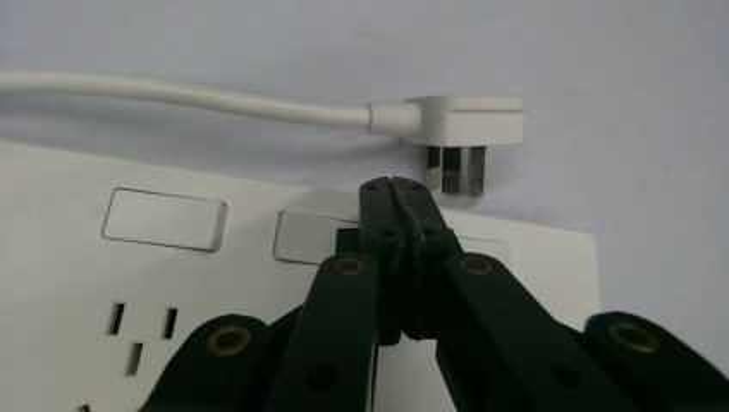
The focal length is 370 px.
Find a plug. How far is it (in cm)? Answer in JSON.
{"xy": [446, 124], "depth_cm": 11.6}
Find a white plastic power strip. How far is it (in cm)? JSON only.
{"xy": [79, 364], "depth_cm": 9.0}
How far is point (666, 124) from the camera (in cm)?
17.8
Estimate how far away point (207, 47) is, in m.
0.14
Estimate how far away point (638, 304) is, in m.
0.15
